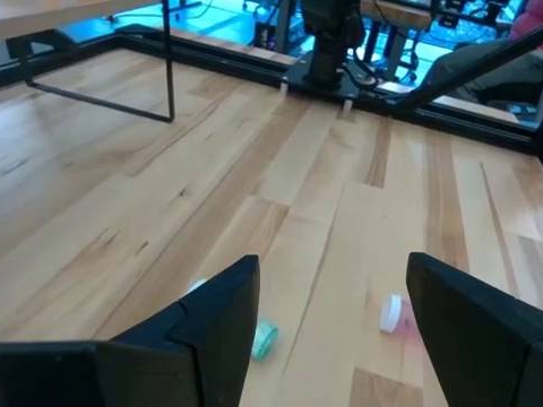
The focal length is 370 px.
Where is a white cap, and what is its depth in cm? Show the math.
Pixel: (393, 304)
Endpoints: (386, 332), (395, 293)
Span in pixels = √((395 - 386)² + (332 - 293)²) = 40 px
Physical span ≈ 2.8 cm
Depth = focal length · physical span / span in pixels = 370 · 2.8 / 40 = 25.9 cm
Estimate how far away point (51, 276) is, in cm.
25.7
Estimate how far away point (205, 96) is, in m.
0.538
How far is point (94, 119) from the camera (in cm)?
43.6
